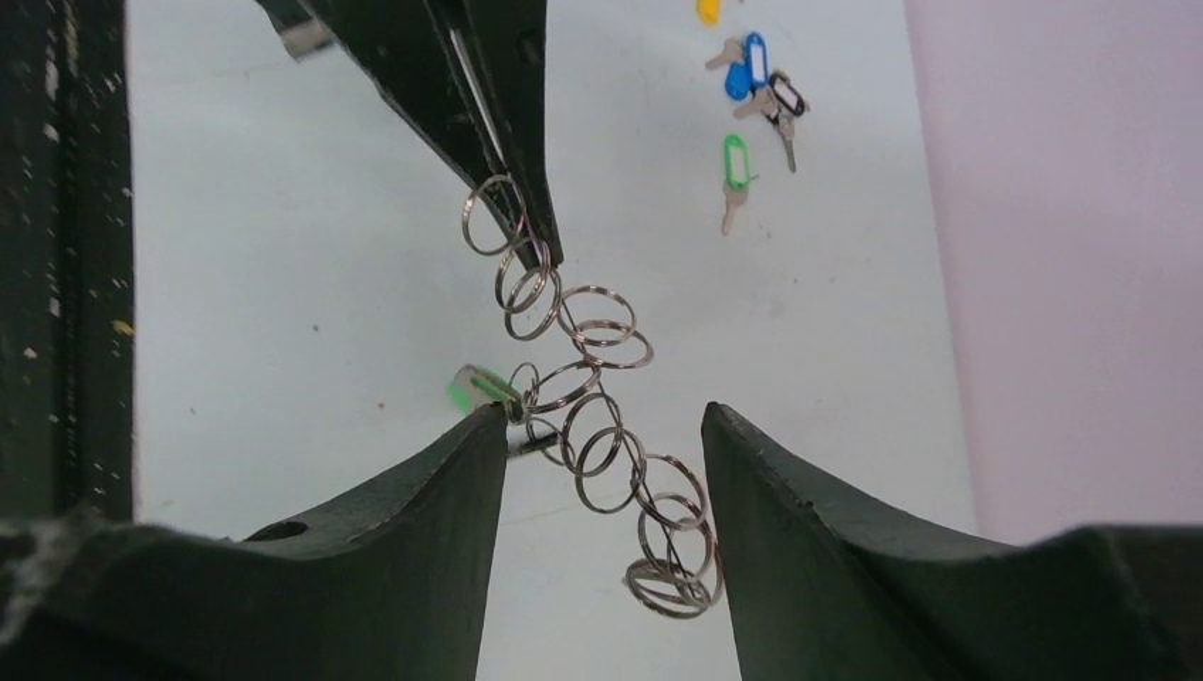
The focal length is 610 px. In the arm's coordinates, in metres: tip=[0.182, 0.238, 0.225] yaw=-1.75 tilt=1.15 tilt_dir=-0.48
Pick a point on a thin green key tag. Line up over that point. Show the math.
Thin green key tag: pixel (736, 162)
Going straight down, the gripper lands at: (383, 431)
Gap right in the image ≈ 0.262 m
Gap up in the image ≈ 0.220 m
Image right, in the arm's axes = (cos(yaw), sin(yaw)) = (cos(-1.75), sin(-1.75)) = (-0.178, -0.984)
Image up, in the arm's axes = (-sin(yaw), cos(yaw)) = (0.984, -0.178)
Move = gap right · image right + gap up · image up = 0.262 · (-0.178, -0.984) + 0.220 · (0.984, -0.178) = (0.170, -0.297) m
Goal = tip + move = (0.182, 0.238) + (0.170, -0.297) = (0.352, -0.059) m
Distance to move = √(0.170² + (-0.297)²) = 0.342 m
Already lined up (within 0.02 m)? 0.342 ≥ 0.02, so no
